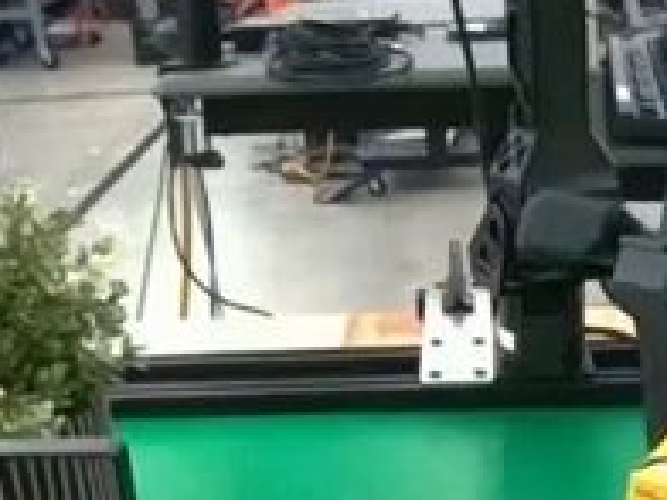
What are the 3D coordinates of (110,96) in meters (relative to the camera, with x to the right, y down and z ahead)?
(-1.040, -0.704, 5.264)

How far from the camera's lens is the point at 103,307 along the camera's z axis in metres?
0.513

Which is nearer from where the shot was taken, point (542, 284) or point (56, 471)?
point (56, 471)

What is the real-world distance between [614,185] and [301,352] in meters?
0.260

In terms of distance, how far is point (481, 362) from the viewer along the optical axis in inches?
29.58

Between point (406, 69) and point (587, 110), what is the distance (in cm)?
49.8

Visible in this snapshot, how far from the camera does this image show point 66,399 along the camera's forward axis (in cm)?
49.5

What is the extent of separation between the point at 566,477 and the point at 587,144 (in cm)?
20.2

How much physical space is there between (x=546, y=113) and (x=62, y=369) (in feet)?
1.081

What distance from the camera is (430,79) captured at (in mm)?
1133

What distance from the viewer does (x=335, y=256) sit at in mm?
3438

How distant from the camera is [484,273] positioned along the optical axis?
0.727 m

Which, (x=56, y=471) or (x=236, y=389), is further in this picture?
(x=236, y=389)

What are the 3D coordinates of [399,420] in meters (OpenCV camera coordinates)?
(0.044, 0.113, 0.718)

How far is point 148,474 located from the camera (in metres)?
0.679

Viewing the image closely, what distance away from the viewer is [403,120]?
3.785 ft

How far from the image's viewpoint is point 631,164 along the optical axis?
108.9 centimetres

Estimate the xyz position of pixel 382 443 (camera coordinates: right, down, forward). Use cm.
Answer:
(3.1, 12.3, 69.0)

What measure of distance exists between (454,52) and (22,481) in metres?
0.820

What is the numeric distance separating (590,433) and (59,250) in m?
0.357
